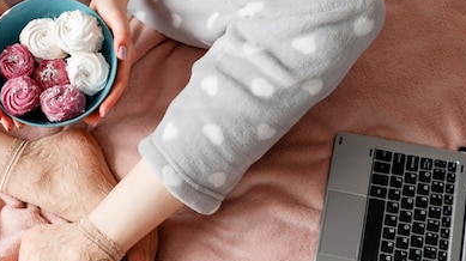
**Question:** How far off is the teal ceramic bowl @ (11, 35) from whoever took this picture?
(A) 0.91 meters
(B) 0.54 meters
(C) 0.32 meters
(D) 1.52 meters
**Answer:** (D) 1.52 meters

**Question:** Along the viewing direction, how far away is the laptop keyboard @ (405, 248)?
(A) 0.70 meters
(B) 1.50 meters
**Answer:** (B) 1.50 meters

